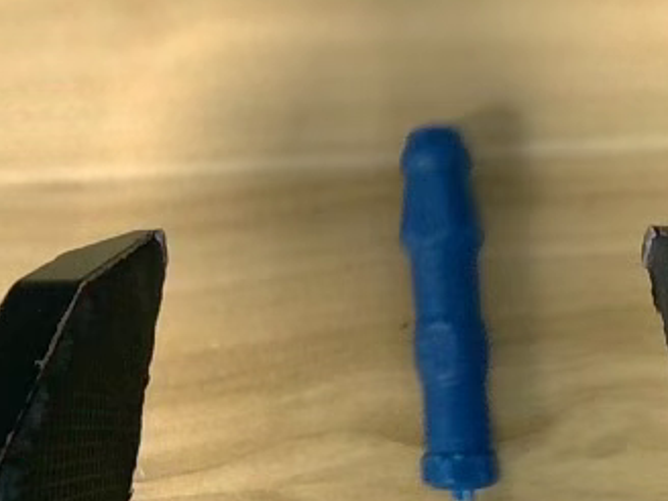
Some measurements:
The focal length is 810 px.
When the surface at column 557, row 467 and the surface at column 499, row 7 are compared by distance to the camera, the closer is the surface at column 557, row 467.
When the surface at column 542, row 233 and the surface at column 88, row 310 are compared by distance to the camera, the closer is the surface at column 88, row 310.
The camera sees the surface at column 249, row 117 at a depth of 21.3 cm.
